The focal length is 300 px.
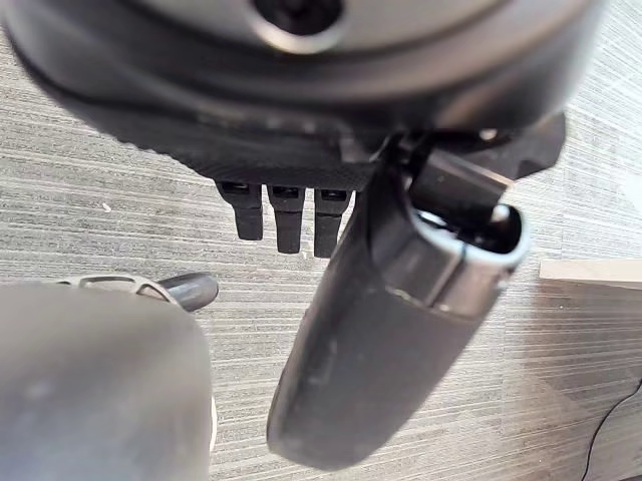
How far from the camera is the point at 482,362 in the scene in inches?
32.74

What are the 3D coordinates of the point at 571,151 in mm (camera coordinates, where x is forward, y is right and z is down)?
(967, 758, -321)

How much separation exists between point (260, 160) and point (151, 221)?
0.56 metres

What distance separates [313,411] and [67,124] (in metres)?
0.64

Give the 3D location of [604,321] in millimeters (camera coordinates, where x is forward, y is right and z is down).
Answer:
(1048, 939, 241)

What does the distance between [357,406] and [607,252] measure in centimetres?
133.7

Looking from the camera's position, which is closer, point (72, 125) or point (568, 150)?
point (72, 125)

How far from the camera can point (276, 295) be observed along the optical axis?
0.62m

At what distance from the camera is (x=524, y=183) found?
883 millimetres

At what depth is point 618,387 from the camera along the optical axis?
108.4cm

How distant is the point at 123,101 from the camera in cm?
6.0

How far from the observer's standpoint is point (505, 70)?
2.36 inches

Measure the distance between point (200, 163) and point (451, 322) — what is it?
78 mm

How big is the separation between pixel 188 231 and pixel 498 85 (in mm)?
585

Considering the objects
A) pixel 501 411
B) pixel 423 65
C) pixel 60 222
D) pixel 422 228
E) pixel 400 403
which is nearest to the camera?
pixel 423 65

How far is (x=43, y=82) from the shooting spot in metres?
0.07

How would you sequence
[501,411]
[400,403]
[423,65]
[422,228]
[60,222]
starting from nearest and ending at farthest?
1. [423,65]
2. [422,228]
3. [400,403]
4. [60,222]
5. [501,411]

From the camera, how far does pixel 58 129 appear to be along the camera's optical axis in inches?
19.45

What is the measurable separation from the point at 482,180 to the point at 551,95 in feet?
0.08

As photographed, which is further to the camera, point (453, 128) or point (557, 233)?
point (557, 233)

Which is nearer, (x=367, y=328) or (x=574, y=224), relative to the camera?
(x=367, y=328)

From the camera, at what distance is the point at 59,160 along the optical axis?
1.621 feet

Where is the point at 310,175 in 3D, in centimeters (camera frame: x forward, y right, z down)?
(8.4, -0.7, -2.1)
